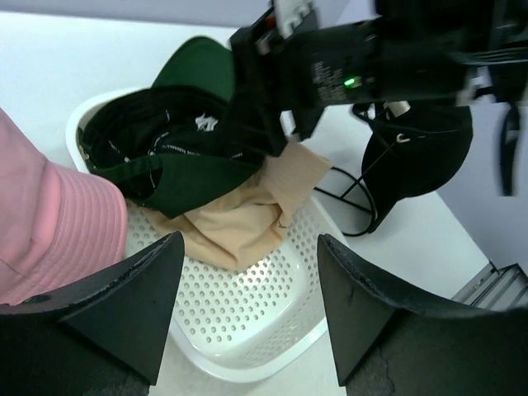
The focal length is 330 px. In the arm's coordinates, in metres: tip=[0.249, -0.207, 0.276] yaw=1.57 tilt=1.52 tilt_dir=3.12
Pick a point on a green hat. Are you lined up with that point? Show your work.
Green hat: at (157, 140)
Going straight down, the gripper lands at: (159, 345)
Error right in the image ≈ -0.056 m
Error up in the image ≈ 0.214 m
Image right, in the arm's axes = (cos(yaw), sin(yaw)) = (cos(1.57), sin(1.57)) = (0.001, 1.000)
Image up, in the arm's axes = (-sin(yaw), cos(yaw)) = (-1.000, 0.001)
Move = error right × image right + error up × image up = -0.056 × (0.001, 1.000) + 0.214 × (-1.000, 0.001) = (-0.214, -0.056) m
New position = tip + move = (0.249, -0.207) + (-0.214, -0.056) = (0.035, -0.263) m
Distance to move = √((-0.214)² + (-0.056)²) = 0.221 m
Lined up (within 0.02 m)? 0.221 ≥ 0.02, so no
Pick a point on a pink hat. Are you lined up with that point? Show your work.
Pink hat: at (63, 214)
Going straight down, the gripper lands at: (159, 345)
Error right in the image ≈ -0.100 m
Error up in the image ≈ 0.048 m
Image right, in the arm's axes = (cos(yaw), sin(yaw)) = (cos(1.57), sin(1.57)) = (0.001, 1.000)
Image up, in the arm's axes = (-sin(yaw), cos(yaw)) = (-1.000, 0.001)
Move = error right × image right + error up × image up = -0.100 × (0.001, 1.000) + 0.048 × (-1.000, 0.001) = (-0.048, -0.100) m
New position = tip + move = (0.249, -0.207) + (-0.048, -0.100) = (0.201, -0.307) m
Distance to move = √((-0.048)² + (-0.100)²) = 0.111 m
Lined up (within 0.02 m)? 0.111 ≥ 0.02, so no
